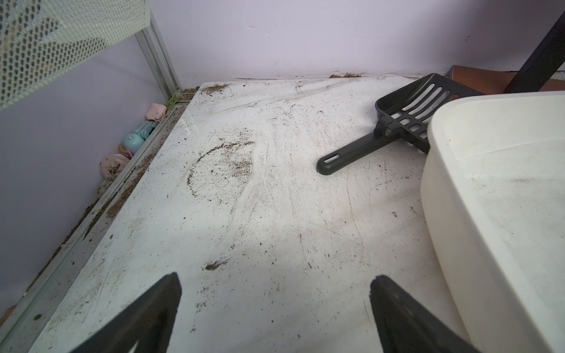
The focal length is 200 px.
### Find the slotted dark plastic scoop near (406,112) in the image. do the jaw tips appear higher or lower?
lower

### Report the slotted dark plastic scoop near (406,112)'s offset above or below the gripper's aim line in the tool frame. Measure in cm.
3.0 up

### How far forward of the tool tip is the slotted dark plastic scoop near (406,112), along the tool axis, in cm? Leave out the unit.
24.5

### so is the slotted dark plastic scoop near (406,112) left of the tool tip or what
no

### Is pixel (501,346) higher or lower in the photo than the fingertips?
lower

